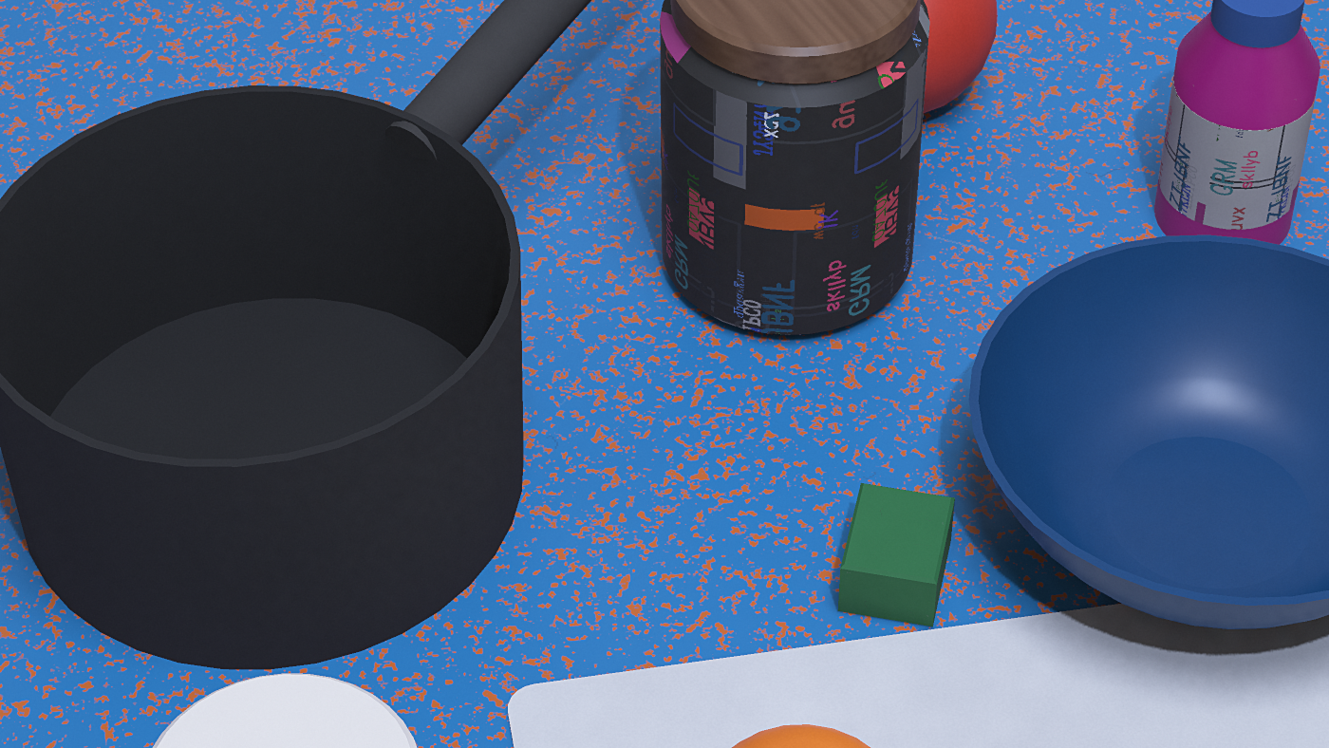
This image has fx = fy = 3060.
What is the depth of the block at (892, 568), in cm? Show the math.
Physical span ≈ 4.2 cm
Opposite edges: (884, 618), (906, 490)
Span in pixels = sqrt((906 - 884)^2 + (618 - 490)^2) = 130 px
Depth = focal length * physical span / span in pixels = 3060 * 4.2 / 130 = 98.9 cm
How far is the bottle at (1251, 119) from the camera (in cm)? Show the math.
Physical span ≈ 4.8 cm
Opposite edges: (1169, 108), (1309, 128)
Span in pixels = sqrt((1309 - 1169)^2 + (128 - 108)^2) = 141 px
Depth = focal length * physical span / span in pixels = 3060 * 4.8 / 141 = 104.2 cm
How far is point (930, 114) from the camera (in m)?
1.131
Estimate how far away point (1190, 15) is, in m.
1.171
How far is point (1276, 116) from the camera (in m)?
1.029
